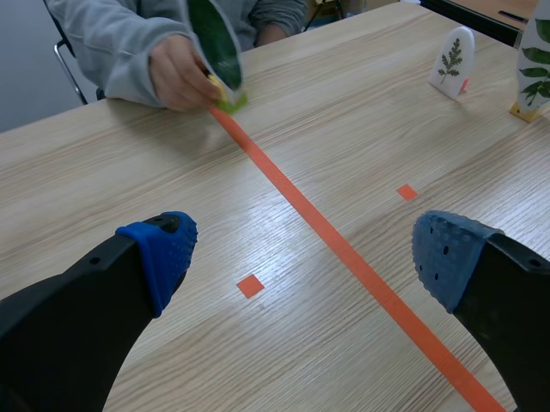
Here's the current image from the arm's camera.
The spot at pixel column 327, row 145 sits 45.5 cm from the camera.
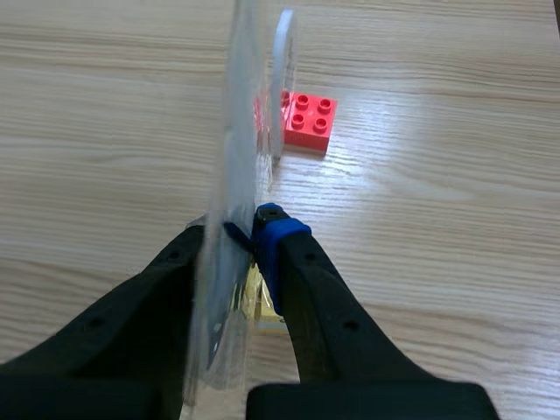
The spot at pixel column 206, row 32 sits 29.7 cm from the camera.
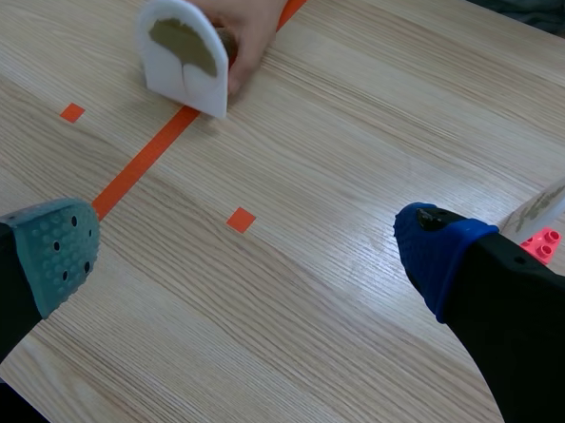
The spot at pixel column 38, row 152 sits 36.7 cm from the camera.
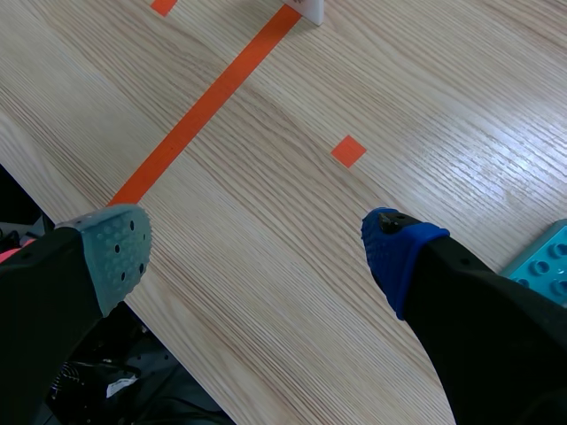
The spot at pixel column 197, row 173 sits 28.7 cm from the camera.
